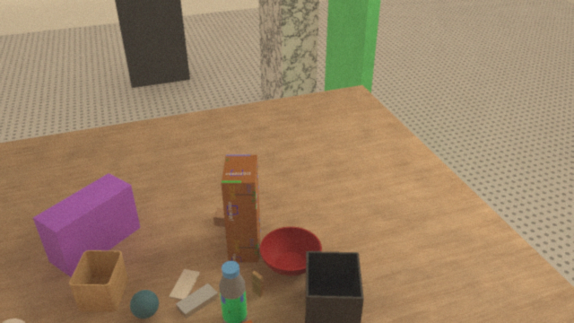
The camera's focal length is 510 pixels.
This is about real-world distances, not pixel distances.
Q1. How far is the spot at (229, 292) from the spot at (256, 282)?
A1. 0.107 m

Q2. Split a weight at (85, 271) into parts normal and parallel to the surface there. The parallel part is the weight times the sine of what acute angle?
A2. 90 deg

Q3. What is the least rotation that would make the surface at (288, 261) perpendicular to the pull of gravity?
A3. 0 deg

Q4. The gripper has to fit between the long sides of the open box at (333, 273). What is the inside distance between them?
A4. 0.092 m

